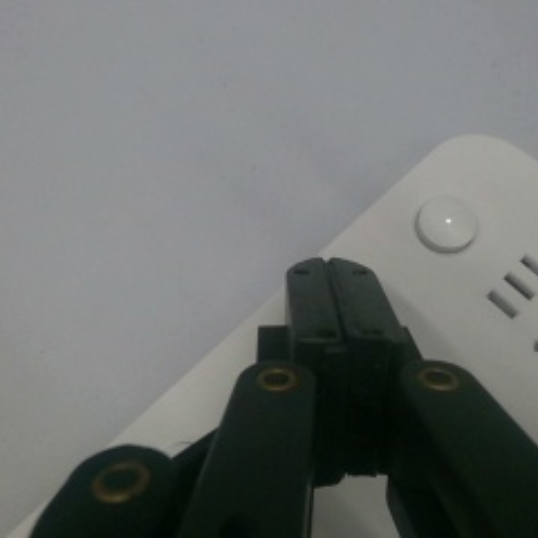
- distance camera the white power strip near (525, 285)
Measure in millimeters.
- 114 mm
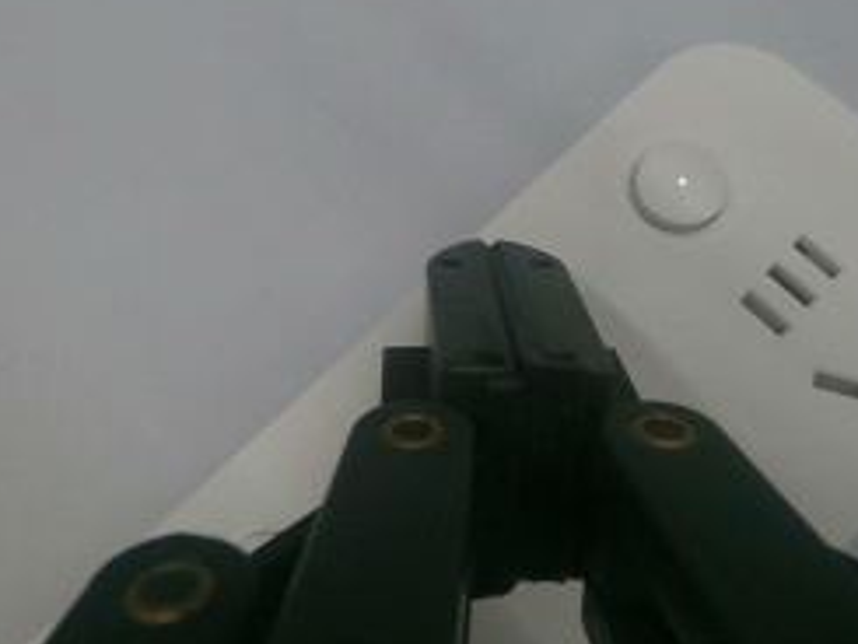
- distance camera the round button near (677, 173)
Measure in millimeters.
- 118 mm
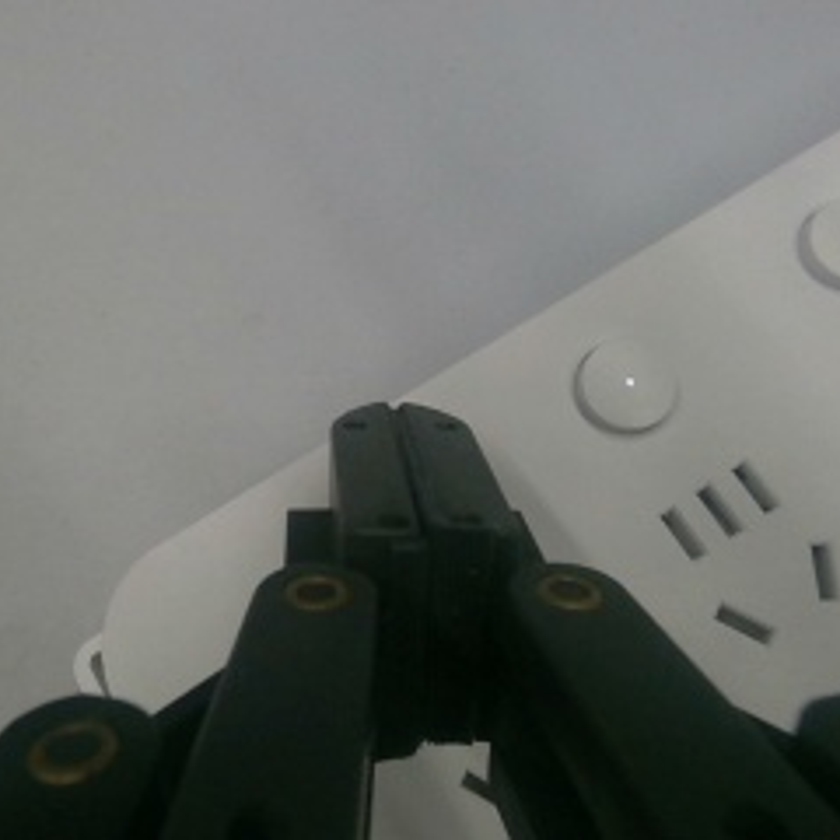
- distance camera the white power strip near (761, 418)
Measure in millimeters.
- 111 mm
